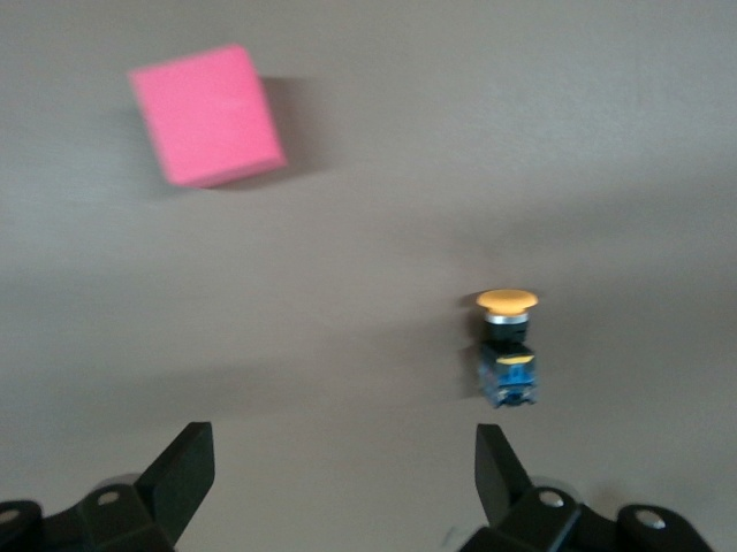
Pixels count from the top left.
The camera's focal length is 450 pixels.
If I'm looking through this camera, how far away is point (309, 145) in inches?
Around 11.6 inches

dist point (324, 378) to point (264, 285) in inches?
Around 3.2 inches

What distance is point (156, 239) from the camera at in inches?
Around 11.6 inches

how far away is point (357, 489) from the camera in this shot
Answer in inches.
Around 13.6 inches

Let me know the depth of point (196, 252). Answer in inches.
Around 11.8 inches

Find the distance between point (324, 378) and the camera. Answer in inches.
Around 12.8 inches

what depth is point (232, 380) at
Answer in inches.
Around 12.6 inches

